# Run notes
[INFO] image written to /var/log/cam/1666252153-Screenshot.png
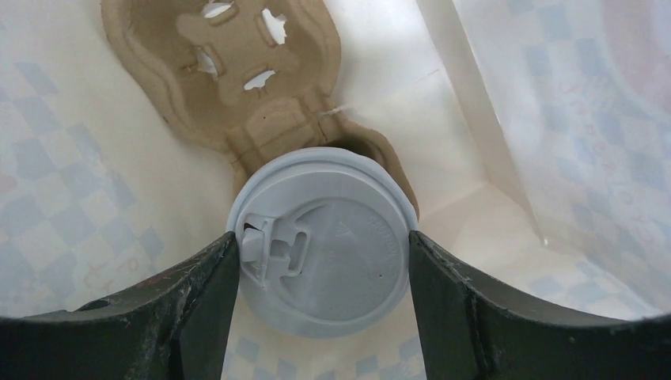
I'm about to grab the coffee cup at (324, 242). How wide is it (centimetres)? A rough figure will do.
roughly 7 cm
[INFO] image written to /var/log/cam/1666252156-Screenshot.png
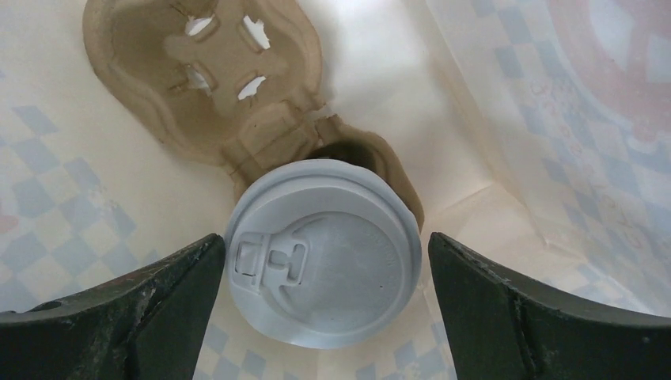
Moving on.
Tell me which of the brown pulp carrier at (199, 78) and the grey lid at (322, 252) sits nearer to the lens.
the grey lid
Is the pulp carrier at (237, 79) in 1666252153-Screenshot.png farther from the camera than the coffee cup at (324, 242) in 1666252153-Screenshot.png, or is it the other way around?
the pulp carrier
